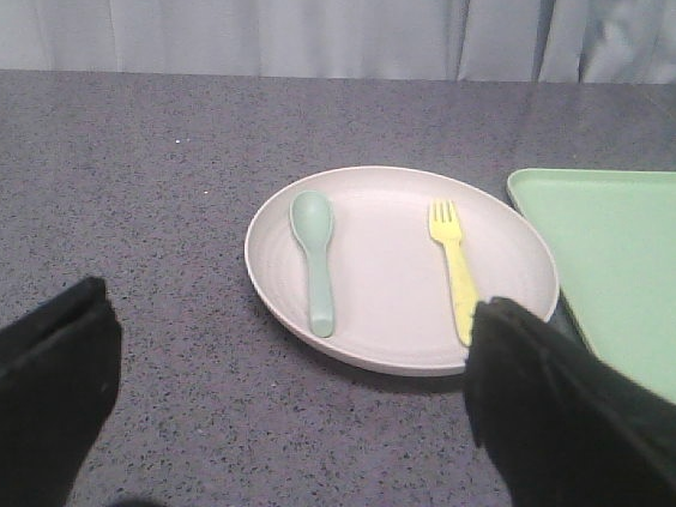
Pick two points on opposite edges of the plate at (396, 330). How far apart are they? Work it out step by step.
True size: about 21.7 cm
Edges: (244, 245), (556, 297)
Size in pixels = sqrt((556 - 244)^2 + (297 - 245)^2) = 316 px
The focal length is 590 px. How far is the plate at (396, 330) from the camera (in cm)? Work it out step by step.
Distance = focal length * true size / size in pixels = 590 * 21.7 / 316 = 40.5 cm
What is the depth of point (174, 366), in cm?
37.4
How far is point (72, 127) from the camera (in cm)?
63.4
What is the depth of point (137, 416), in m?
0.34
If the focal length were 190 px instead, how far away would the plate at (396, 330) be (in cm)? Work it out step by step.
Distance = focal length * true size / size in pixels = 190 * 21.7 / 316 = 13.0 cm
